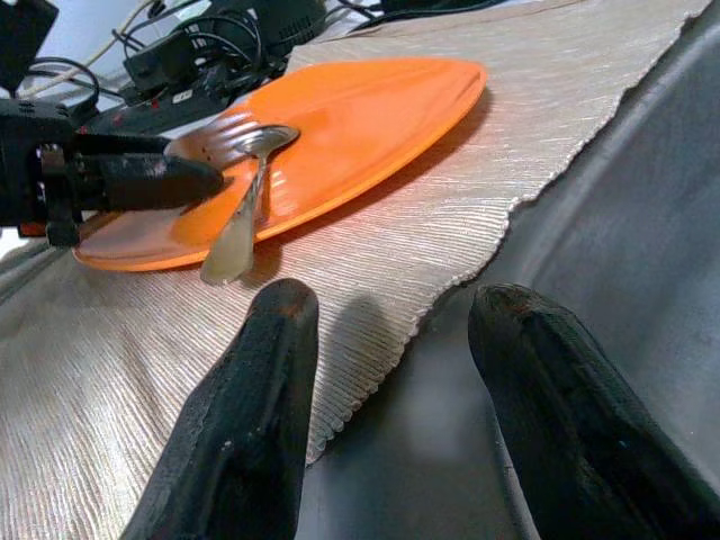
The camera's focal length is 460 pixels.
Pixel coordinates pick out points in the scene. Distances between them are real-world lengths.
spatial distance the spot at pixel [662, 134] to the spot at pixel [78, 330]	0.260 m
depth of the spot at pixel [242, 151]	0.260 m
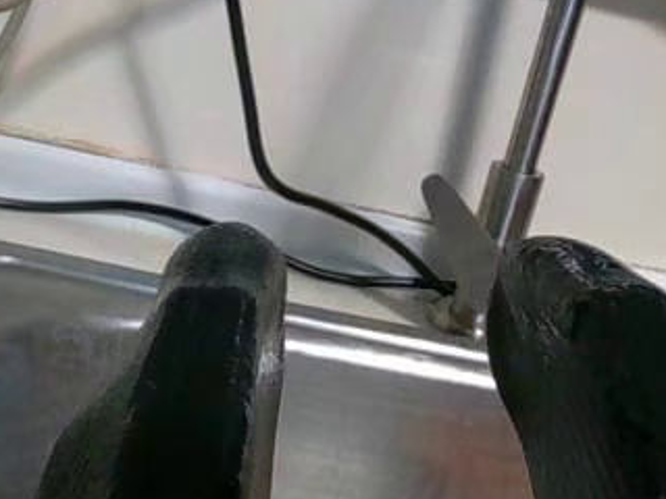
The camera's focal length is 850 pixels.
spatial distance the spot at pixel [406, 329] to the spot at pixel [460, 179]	0.110 m
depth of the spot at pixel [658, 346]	0.072 m
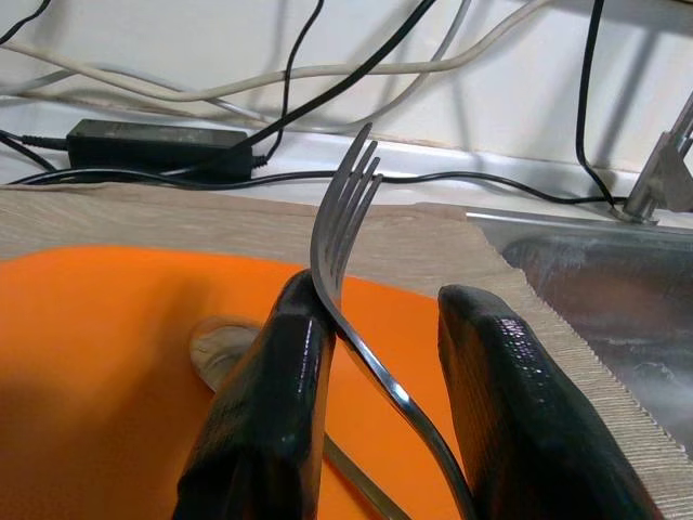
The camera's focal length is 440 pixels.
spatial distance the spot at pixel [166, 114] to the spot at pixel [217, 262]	0.217 m
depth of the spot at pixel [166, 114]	0.375 m
